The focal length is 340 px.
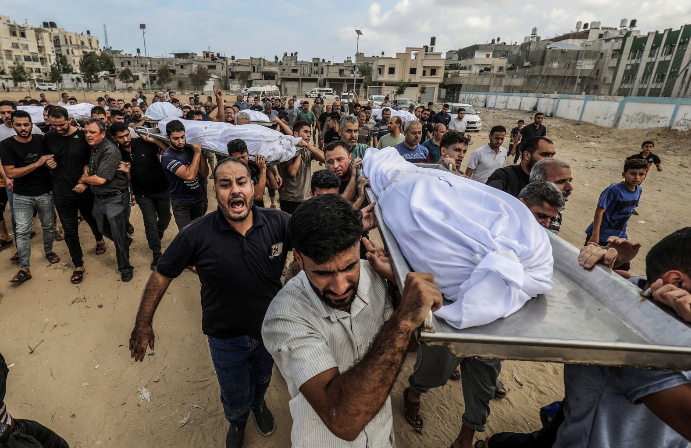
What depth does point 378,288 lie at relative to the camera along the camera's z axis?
1527 millimetres

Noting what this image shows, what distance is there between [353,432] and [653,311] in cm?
108

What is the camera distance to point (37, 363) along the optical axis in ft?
10.4

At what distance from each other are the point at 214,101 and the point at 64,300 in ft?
109

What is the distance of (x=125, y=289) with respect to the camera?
428 cm

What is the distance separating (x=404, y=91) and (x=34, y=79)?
168ft

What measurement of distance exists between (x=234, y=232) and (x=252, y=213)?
0.19 metres

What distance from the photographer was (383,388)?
110cm

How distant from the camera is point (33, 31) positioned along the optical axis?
2196 inches

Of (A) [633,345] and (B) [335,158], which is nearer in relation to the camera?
(A) [633,345]

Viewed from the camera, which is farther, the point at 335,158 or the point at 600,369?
the point at 335,158

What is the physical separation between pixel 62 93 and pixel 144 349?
12352mm

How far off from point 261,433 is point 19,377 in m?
2.29

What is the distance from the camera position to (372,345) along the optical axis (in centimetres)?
116

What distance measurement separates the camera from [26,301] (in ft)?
13.1

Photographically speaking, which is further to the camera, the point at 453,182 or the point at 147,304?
the point at 147,304

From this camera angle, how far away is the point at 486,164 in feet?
16.1

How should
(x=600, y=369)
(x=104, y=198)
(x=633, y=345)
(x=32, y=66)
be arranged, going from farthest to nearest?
(x=32, y=66)
(x=104, y=198)
(x=600, y=369)
(x=633, y=345)

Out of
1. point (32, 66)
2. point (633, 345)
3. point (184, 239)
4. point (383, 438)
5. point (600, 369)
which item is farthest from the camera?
point (32, 66)

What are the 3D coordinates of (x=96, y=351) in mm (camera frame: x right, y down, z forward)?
(-2418, 1242, 3332)

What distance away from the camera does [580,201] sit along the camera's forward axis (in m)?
7.91

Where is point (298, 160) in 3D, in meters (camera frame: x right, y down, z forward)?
(-0.62, -0.84, 4.59)

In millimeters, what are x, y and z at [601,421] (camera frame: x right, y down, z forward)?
(912, 704, 1223)
